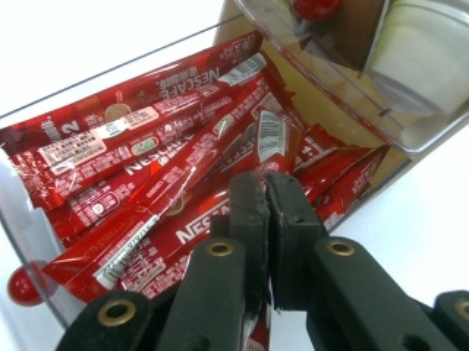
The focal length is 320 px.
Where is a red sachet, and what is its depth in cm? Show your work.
Pixel: (191, 72)
Endpoints: (0, 146), (260, 46)
Size in pixels = sqrt((260 - 0)**2 + (146 - 46)**2) = 279 px
Real size ~ 14.5 cm
Distance = focal length * real size / size in pixels = 320 * 14.5 / 279 = 16.6 cm
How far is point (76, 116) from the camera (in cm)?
14.4
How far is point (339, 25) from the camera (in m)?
0.11
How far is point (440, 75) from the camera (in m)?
0.10
